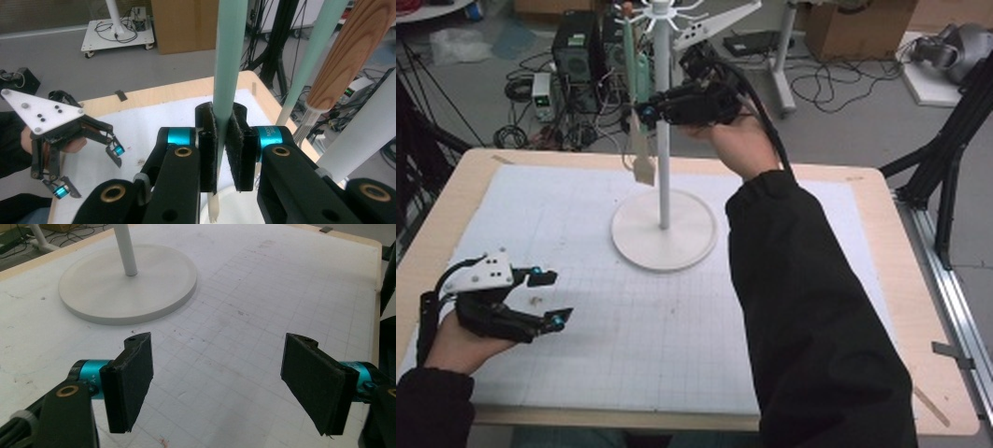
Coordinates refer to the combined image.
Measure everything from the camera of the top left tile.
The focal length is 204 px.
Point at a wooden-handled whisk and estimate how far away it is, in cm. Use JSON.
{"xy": [347, 51], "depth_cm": 11.6}
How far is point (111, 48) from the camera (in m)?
1.993
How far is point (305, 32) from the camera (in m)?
2.264
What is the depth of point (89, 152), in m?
0.472
